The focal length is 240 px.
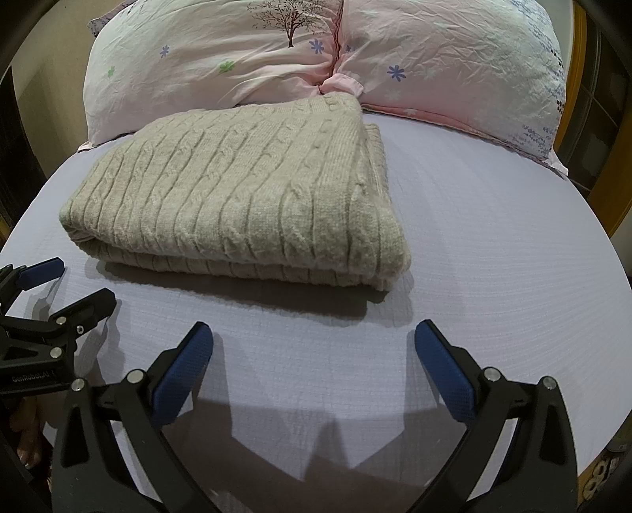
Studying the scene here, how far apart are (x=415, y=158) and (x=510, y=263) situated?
0.145 m

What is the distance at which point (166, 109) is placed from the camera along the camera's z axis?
0.266 meters

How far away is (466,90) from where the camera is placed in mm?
241

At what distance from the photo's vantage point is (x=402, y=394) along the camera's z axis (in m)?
0.100

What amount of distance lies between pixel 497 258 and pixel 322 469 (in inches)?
7.12

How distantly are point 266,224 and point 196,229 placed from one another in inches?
1.42

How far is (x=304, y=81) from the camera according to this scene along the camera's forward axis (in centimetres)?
26.8

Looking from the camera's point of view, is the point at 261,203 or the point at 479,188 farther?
the point at 479,188

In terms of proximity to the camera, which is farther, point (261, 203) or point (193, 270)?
point (193, 270)

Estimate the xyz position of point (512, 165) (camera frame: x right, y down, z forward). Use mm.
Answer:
(288, -143, 256)

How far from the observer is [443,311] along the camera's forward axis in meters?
0.127

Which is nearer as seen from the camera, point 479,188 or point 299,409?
point 299,409

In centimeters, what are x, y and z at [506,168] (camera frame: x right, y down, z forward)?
(26.1, -13.0, 24.7)

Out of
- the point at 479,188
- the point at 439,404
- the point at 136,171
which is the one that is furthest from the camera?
the point at 479,188

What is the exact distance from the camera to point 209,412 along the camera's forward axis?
3.63 inches

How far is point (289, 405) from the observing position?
0.098 m

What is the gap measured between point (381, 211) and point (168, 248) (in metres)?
0.107

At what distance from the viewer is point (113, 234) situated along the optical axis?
112 mm

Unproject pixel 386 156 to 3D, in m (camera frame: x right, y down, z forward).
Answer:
(0.068, -0.106, 0.225)

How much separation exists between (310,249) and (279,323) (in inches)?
1.81

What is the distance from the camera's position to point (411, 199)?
0.187m

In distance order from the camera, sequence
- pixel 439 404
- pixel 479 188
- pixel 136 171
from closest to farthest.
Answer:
1. pixel 439 404
2. pixel 136 171
3. pixel 479 188

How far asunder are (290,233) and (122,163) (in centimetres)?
14.9
